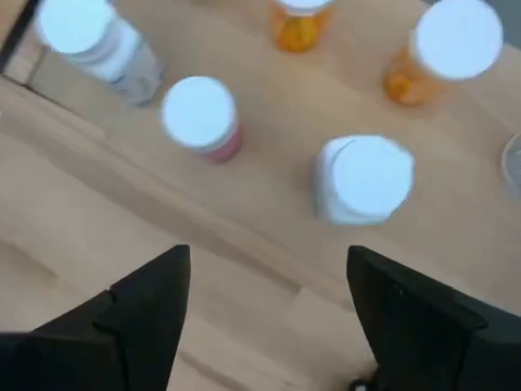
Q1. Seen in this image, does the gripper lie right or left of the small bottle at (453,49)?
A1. left

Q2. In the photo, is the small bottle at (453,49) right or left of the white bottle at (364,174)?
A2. right

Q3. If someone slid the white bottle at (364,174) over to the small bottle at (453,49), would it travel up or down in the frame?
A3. up

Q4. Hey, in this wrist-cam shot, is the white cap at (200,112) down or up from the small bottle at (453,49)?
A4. down

